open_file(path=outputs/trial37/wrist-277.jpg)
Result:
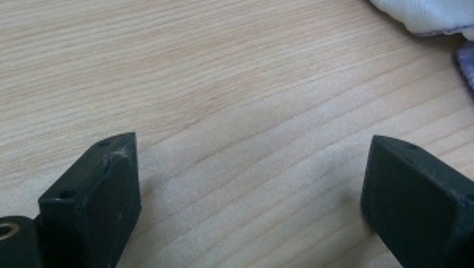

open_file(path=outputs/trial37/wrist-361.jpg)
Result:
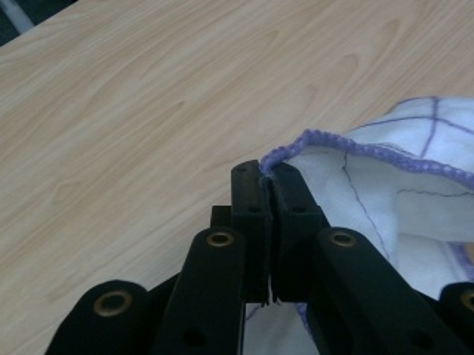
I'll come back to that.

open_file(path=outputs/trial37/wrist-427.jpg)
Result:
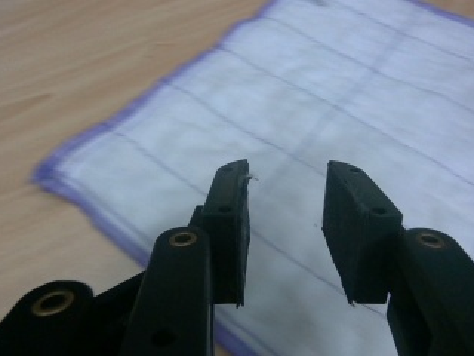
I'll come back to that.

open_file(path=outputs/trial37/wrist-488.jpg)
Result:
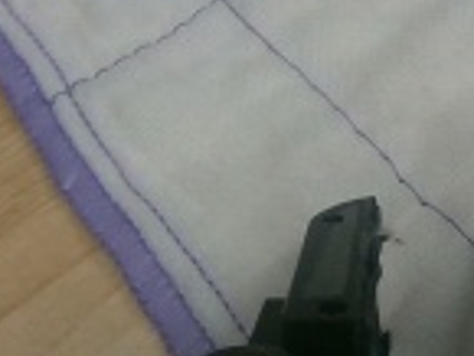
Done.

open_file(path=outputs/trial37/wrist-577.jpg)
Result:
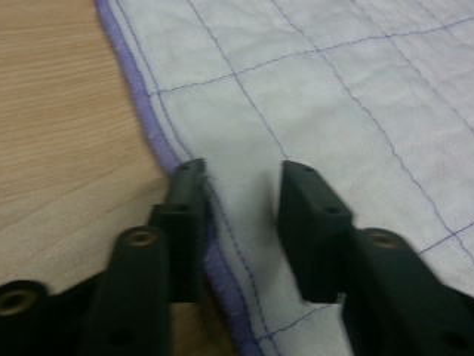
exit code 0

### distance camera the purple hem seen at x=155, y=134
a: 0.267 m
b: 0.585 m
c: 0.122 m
c

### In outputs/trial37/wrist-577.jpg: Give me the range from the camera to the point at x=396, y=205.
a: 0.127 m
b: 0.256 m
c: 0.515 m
a

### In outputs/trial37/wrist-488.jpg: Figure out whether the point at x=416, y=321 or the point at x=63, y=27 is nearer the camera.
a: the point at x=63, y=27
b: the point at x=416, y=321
b

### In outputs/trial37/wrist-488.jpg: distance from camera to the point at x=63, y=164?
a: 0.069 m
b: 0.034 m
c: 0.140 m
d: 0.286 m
c

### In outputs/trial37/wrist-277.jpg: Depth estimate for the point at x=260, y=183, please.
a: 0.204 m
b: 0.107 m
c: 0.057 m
b

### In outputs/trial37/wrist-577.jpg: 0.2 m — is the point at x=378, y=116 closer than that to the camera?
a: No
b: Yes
b

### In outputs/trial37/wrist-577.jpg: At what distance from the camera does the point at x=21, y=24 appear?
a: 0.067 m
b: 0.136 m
b

